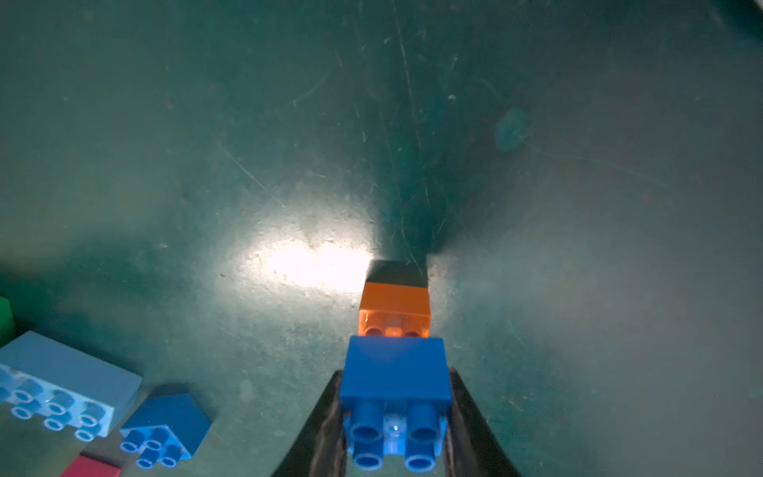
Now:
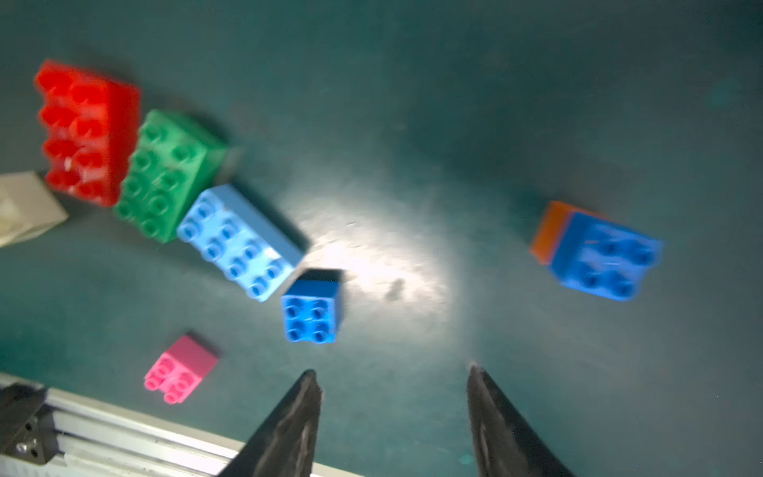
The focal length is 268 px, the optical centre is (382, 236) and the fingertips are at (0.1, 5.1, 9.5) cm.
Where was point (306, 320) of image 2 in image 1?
[152, 449]
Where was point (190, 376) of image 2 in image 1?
out of view
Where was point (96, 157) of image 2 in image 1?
out of view
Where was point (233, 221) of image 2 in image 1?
[30, 379]
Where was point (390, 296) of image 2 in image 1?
[241, 394]
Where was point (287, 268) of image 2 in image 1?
[106, 408]
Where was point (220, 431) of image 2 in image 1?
out of view
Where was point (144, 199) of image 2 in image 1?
out of view
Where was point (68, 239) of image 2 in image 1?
out of view
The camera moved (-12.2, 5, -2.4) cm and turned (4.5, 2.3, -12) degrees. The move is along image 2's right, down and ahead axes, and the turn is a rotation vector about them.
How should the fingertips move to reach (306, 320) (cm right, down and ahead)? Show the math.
In image 1: (152, 449)
Lens distortion: small
Corrected for the turn = (152, 449) rotated by (-4.5, -2.3, 12) degrees = (70, 434)
Parallax in x = 70 - 306 = -236 px
Pixels from centre = 70 - 382 = -312 px
Depth = (focal length * move right - pixels from centre * move ahead) / parallax = (268 * (-12.2) - (-312) * (-2.4)) / (-236) = (-3269.6 - 748.8) / (-236) = -4018.4 / (-236) = 17.0 cm
Right of the camera: about -4.8 cm
Down from the camera: about 5.0 cm
From the fingertips = (right, down, depth) - fingertips = (-4.8, 5.0, 17.0) - (0.1, 5.1, 9.5) = (-4.9, -0.1, 7.5) cm
Between the fingers? no
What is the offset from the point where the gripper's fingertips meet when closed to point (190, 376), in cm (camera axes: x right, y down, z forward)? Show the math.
In image 1: out of view, so can't triangulate
Depth by eye: about 19.7 cm
Right of the camera: about -14.3 cm
Down from the camera: about 9.6 cm
From the fingertips = (right, down, depth) - fingertips = (-14.3, 9.6, 19.7) - (0.1, 5.1, 9.5) = (-14.4, 4.5, 10.2) cm
Between the fingers? no
